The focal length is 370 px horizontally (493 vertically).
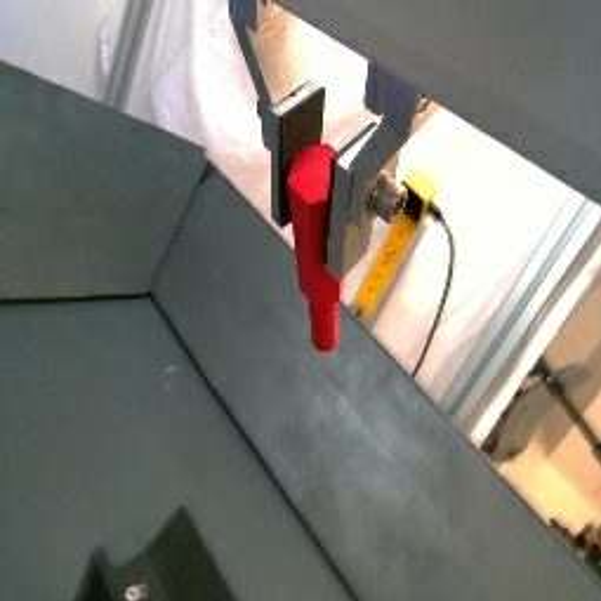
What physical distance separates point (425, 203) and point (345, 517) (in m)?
0.330

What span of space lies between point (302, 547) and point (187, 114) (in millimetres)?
672

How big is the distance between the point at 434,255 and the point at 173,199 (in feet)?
1.392

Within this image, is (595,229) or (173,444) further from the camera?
(595,229)

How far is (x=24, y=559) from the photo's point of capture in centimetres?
26.5

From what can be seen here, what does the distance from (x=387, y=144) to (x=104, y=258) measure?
50.1cm

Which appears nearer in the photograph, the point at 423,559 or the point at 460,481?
the point at 423,559

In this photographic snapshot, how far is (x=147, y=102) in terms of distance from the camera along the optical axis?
0.829m

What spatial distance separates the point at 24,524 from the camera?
0.279 meters

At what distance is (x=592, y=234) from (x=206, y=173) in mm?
586

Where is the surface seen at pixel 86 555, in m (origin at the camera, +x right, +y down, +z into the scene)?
(-0.172, 0.153, 0.289)

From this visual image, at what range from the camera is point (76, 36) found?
0.799 meters

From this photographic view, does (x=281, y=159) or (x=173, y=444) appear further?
(x=173, y=444)

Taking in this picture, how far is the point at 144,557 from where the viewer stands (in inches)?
12.03

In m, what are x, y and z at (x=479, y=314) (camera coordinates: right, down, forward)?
(0.262, 0.016, 0.541)

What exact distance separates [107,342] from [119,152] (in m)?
0.213

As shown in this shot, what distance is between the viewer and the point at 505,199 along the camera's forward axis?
1.758ft

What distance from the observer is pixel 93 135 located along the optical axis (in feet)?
1.617

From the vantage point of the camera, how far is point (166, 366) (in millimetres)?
487

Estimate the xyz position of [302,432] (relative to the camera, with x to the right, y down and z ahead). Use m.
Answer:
(0.003, 0.127, 0.474)

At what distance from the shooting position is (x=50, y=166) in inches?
17.59

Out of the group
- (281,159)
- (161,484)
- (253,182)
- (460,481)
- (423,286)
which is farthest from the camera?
(253,182)

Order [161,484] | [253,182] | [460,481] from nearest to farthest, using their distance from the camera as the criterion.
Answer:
[161,484] < [460,481] < [253,182]
